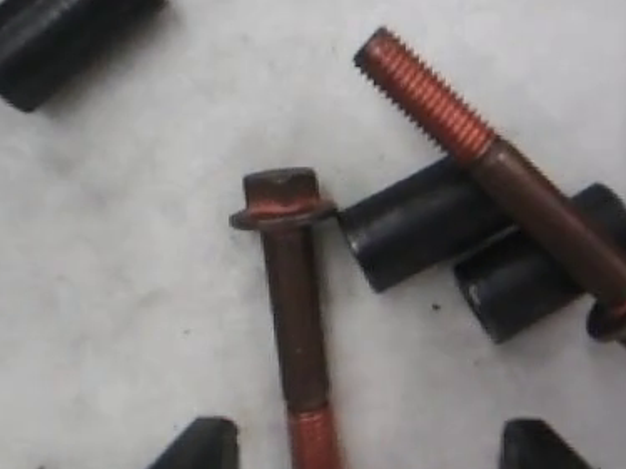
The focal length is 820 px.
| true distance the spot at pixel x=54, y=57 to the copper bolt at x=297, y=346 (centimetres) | 7.0 |
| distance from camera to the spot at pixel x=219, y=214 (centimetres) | 16.8 |
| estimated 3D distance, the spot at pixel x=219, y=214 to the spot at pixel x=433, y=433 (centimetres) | 6.4 |
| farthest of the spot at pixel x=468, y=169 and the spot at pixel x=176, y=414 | spot at pixel x=176, y=414 |
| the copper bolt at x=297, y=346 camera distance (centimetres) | 16.0 |
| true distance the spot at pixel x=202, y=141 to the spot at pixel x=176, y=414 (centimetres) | 5.7 |
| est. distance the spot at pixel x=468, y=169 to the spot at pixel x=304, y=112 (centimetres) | 3.8 |
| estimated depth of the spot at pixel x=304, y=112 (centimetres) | 16.6 |
